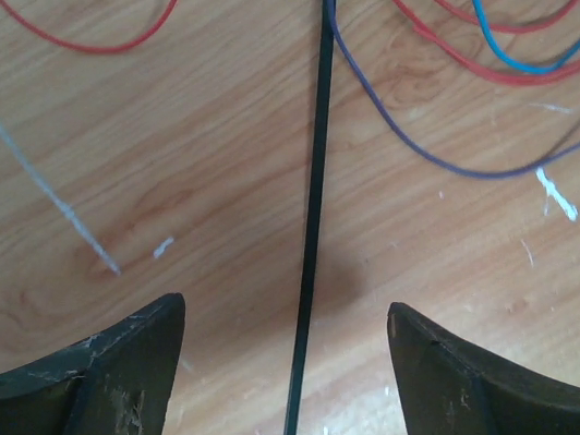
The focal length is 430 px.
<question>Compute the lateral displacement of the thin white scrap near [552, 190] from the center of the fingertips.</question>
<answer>right: 11 centimetres</answer>
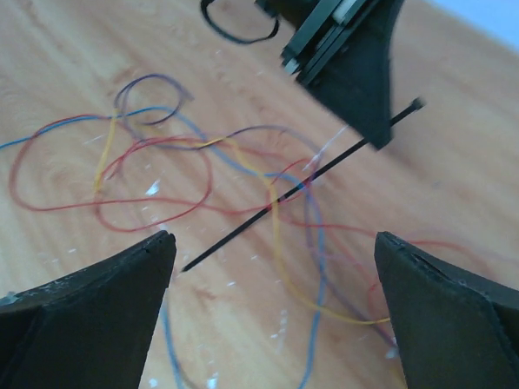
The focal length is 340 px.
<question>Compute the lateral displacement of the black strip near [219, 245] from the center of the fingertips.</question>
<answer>left: 4 centimetres</answer>
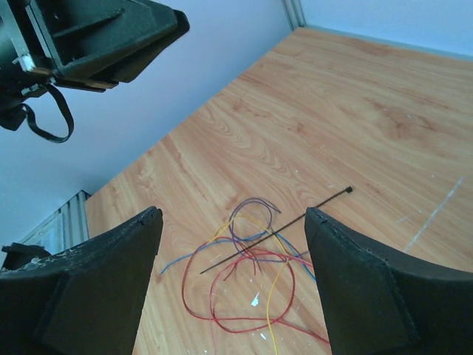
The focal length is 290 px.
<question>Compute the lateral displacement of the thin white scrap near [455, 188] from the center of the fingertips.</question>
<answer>right: 27 centimetres</answer>
